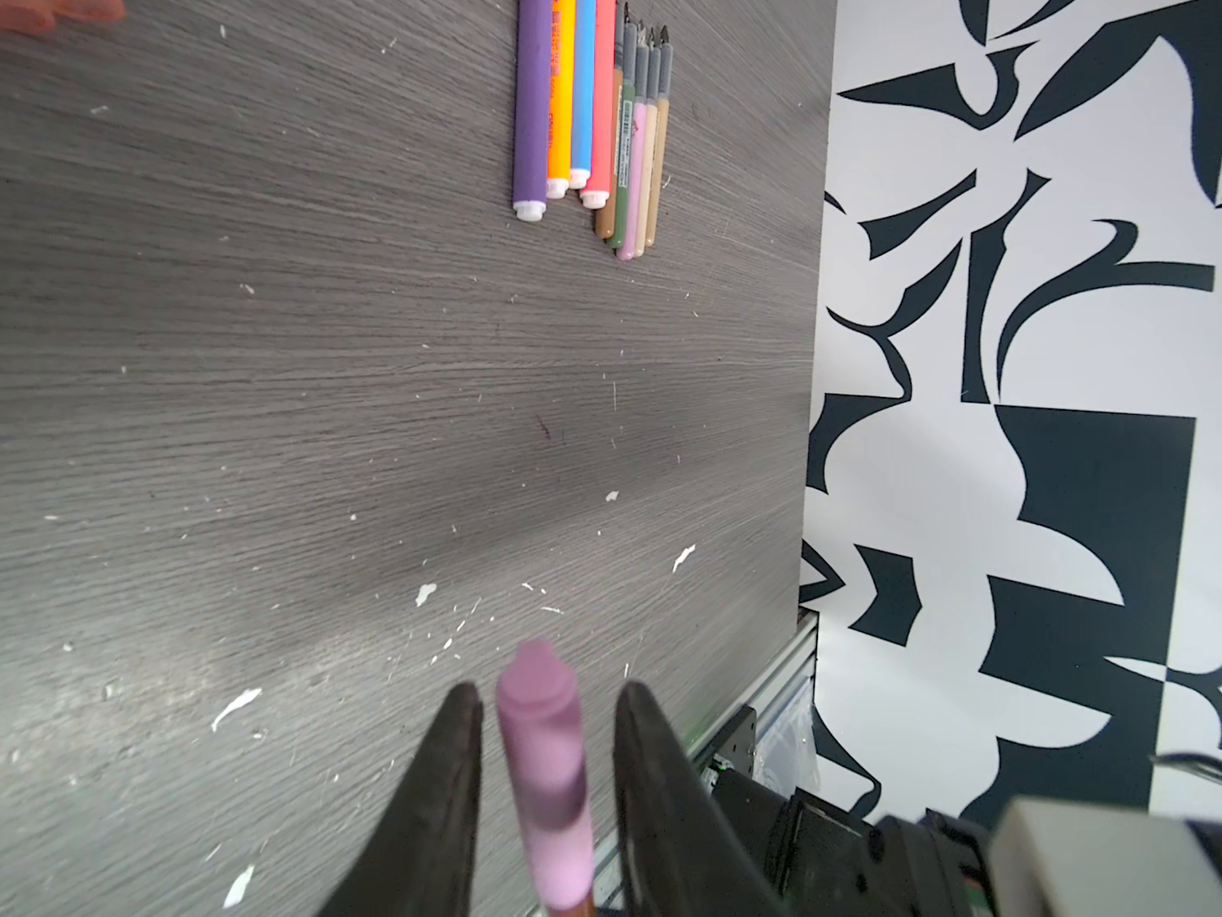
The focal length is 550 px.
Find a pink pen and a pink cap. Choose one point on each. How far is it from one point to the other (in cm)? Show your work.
Pink pen: pixel (641, 59), depth ≈ 30.8 cm
Pink cap: pixel (538, 684), depth ≈ 8.2 cm
Gap across the image ≈ 22.8 cm
Depth gap = 30.8 - 8.2 = 22.6 cm
Distance = sqrt(gap across the image^2 + depth gap^2) = sqrt(22.8^2 + 22.6^2) = 32.1 cm
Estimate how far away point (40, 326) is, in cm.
13.9
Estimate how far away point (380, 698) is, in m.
0.221
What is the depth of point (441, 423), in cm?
23.5
